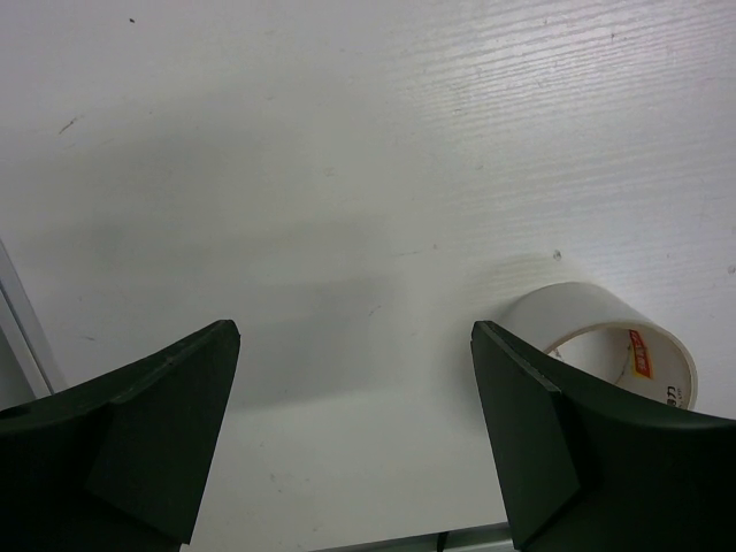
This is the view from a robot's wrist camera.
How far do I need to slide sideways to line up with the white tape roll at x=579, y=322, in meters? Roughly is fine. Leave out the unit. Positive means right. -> +0.09
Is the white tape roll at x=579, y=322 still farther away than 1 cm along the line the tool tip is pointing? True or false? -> True.
